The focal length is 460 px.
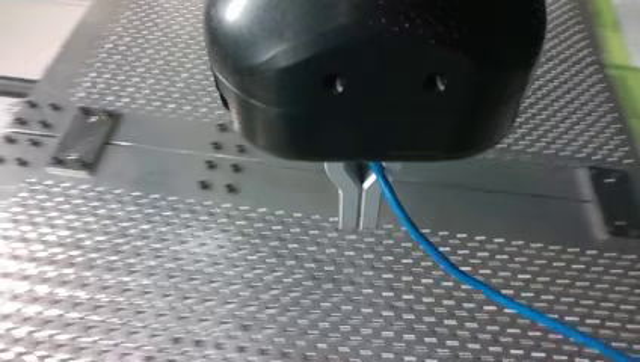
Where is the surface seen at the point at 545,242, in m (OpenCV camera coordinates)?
(0.239, 0.051, 0.500)

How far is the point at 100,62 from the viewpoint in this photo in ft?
2.077

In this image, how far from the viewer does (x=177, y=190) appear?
20.31 inches

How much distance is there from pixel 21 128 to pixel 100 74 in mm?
121

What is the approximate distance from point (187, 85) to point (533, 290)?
48.7cm

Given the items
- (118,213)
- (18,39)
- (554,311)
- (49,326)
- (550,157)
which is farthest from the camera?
(18,39)

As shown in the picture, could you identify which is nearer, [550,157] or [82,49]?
[550,157]

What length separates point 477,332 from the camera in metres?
0.438

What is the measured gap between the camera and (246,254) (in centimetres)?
47.5

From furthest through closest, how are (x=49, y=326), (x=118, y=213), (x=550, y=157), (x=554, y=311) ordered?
(x=550, y=157)
(x=118, y=213)
(x=554, y=311)
(x=49, y=326)

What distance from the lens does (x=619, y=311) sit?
458 millimetres

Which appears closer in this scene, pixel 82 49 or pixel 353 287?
pixel 353 287

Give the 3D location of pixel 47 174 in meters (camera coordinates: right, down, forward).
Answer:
(-0.314, -0.024, 0.522)

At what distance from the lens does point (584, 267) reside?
0.484 metres

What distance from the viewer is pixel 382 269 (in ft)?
1.546

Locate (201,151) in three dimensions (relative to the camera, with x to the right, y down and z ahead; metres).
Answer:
(-0.148, -0.052, 0.550)

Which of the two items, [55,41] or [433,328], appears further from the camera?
[55,41]

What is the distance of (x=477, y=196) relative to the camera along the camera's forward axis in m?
0.531

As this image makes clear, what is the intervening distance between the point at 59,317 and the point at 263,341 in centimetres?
19.1

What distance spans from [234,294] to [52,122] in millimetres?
331

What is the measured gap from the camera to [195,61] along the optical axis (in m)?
0.644

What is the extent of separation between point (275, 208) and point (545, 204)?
1.016 feet

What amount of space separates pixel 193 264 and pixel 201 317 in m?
0.058
